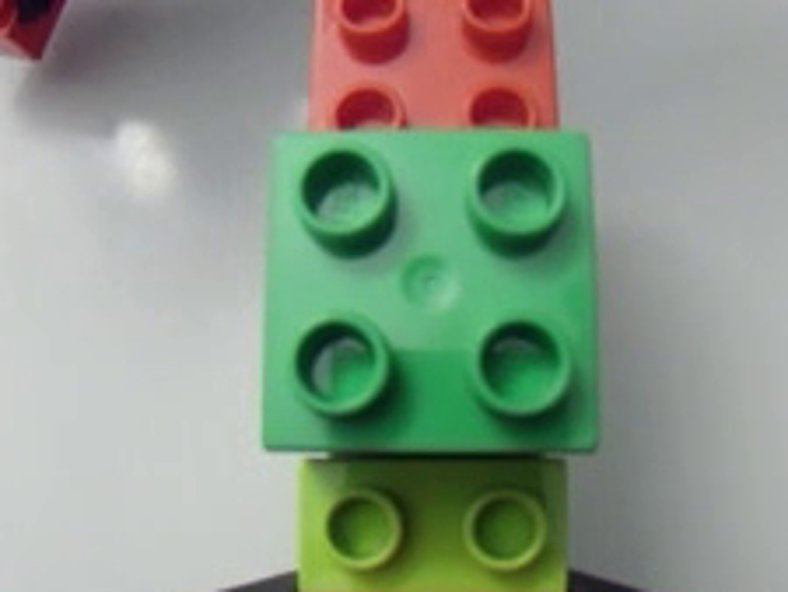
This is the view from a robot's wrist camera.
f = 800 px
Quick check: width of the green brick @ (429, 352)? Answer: 32 mm
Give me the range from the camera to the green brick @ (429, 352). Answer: 76 mm
